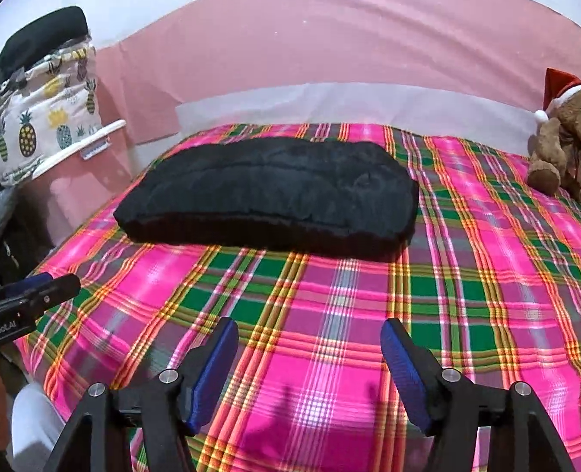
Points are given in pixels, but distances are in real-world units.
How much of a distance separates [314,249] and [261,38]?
2.707 ft

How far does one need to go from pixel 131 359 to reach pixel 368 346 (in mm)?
265

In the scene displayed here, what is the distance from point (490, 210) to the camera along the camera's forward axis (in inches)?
16.95

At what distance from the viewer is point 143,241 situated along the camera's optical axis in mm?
436

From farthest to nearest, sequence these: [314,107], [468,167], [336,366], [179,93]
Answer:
1. [179,93]
2. [314,107]
3. [468,167]
4. [336,366]

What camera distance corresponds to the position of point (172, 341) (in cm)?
26.3

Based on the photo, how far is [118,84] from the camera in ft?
3.177

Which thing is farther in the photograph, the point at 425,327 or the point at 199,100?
the point at 199,100

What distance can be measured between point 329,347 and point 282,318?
0.064 meters

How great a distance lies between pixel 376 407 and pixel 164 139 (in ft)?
4.285

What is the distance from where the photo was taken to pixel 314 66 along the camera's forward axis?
2.515 feet

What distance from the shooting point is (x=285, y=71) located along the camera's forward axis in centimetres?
80.6

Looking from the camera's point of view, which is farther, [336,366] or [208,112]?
[208,112]

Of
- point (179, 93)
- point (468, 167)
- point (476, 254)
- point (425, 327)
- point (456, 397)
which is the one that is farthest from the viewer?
point (179, 93)

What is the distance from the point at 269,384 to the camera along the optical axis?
8.70 inches

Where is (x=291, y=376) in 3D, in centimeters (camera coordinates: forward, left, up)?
(22.7, 0.0, -13.2)

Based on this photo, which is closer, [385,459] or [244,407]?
[385,459]

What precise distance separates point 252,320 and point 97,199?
75.4 centimetres

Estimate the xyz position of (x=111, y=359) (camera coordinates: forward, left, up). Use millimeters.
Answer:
(239, 217, -140)

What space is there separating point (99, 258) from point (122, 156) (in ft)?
1.856

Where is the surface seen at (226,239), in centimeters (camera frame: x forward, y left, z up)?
(39.4, 9.6, -0.4)

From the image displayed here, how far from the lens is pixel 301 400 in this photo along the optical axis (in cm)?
20.6

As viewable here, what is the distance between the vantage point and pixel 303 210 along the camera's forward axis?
0.335 meters
